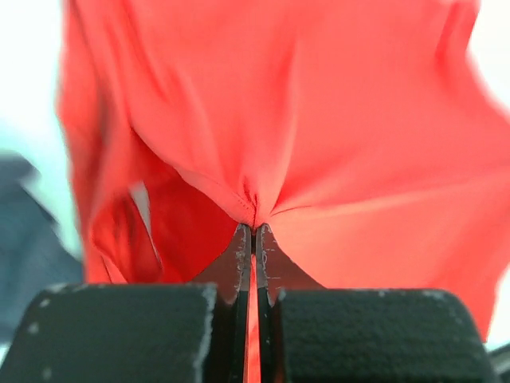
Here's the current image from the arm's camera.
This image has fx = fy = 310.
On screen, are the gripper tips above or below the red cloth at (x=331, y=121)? below
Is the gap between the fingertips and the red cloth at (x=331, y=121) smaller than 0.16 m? no
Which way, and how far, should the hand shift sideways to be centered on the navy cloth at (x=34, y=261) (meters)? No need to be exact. 0.20 to the left
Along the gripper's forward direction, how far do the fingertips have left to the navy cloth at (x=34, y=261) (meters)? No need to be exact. 0.04
